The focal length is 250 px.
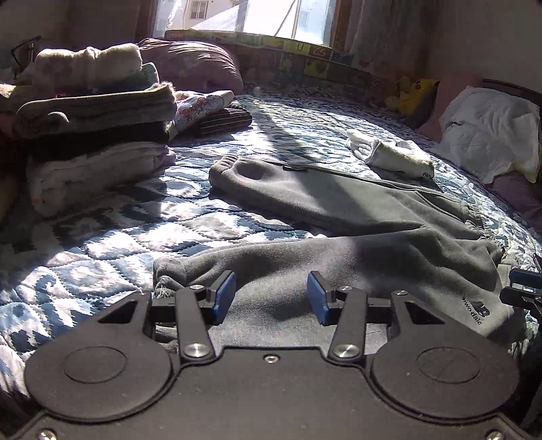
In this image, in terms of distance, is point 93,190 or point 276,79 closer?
point 93,190

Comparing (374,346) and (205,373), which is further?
(374,346)

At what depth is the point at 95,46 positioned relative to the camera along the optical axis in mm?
1253

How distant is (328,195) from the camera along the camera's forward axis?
354mm

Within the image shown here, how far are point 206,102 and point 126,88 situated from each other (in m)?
0.196

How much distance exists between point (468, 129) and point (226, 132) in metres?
1.022

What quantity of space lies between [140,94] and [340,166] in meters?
0.394

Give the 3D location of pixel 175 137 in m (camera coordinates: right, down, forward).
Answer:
(-0.207, -0.173, 0.495)

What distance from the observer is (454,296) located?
0.721 ft

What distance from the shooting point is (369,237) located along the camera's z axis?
258 millimetres

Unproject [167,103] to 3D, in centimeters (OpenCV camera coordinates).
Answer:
(-15.5, -16.9, 32.3)

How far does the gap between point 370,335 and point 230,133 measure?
51.6 centimetres

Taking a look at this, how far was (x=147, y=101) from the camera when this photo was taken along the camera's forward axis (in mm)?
301

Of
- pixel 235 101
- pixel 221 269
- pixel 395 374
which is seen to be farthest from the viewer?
pixel 235 101

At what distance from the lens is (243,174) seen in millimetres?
349

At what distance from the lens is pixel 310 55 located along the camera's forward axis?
154.0cm

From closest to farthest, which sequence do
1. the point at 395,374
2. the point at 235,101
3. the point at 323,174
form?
the point at 395,374 → the point at 323,174 → the point at 235,101

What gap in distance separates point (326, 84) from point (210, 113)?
1.517m

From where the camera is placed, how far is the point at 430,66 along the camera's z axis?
148.7 centimetres

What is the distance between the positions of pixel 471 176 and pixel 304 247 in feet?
2.906

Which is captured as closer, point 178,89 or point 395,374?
point 395,374

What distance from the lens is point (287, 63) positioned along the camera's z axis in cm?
159.0

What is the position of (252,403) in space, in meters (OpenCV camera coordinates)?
(-0.004, 0.040, 0.043)
